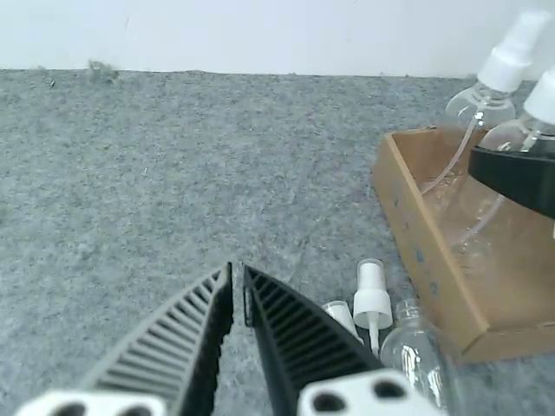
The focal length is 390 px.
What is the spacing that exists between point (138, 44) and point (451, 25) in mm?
391

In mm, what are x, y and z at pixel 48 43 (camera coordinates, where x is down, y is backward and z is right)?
(-216, -505, -294)

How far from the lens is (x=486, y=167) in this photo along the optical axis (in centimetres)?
22.4

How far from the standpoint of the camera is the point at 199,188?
15.18 inches

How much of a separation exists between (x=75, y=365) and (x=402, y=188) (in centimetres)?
28.6

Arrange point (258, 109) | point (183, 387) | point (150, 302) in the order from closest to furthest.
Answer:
1. point (183, 387)
2. point (150, 302)
3. point (258, 109)

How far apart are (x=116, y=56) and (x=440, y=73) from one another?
16.81 inches

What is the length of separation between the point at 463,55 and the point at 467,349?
0.406 metres

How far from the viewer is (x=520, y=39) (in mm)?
242

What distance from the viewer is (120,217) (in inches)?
14.43

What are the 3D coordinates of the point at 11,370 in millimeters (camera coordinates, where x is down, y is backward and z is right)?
(116, -283, -193)

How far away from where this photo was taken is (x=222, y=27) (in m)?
0.488

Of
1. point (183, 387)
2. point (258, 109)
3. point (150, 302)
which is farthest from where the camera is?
point (258, 109)

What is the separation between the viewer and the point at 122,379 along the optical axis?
0.261 feet

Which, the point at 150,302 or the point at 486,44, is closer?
the point at 150,302

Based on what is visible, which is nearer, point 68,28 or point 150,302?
point 150,302

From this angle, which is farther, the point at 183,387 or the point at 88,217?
the point at 88,217

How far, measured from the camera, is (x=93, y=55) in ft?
1.679

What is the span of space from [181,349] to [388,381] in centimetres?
4.5

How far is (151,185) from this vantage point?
1.271 feet

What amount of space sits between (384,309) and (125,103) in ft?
1.209

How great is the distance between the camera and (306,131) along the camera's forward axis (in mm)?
434

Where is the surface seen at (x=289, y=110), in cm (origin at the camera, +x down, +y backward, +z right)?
(-11.7, -45.5, 1.4)
